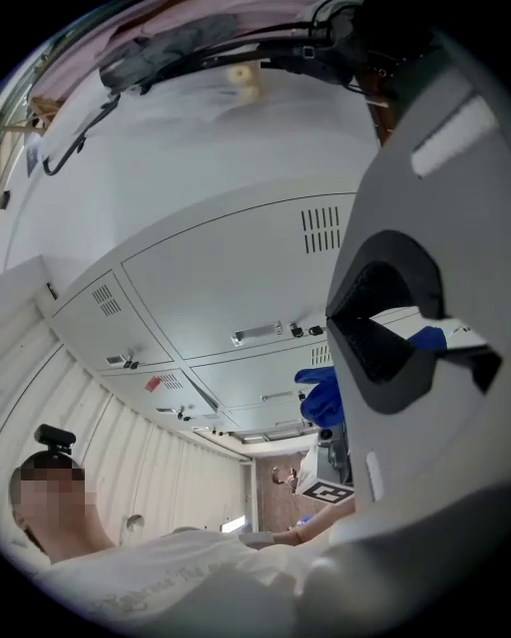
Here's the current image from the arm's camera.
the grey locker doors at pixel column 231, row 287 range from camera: 256 mm
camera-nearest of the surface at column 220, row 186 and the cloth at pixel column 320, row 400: The cloth at pixel column 320, row 400
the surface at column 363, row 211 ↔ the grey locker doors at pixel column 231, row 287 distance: 223 mm
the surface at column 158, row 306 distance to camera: 271 mm
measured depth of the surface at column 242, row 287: 257 mm
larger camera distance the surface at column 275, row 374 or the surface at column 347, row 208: The surface at column 275, row 374
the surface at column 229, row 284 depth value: 253 mm
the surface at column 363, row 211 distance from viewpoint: 53 mm
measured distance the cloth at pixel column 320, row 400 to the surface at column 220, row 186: 289 mm
